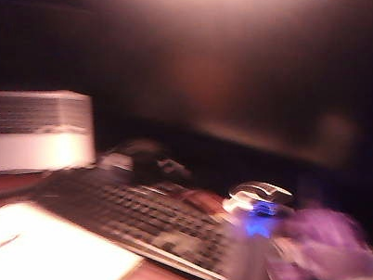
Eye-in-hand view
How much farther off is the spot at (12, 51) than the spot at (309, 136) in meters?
The spot at (12, 51) is farther by 0.161 metres.

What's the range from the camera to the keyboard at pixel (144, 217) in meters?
It's roughly 0.794 metres from the lens.

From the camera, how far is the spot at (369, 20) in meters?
It's roughly 0.740 metres from the lens.

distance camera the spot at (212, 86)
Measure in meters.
Estimated at 0.913 metres.

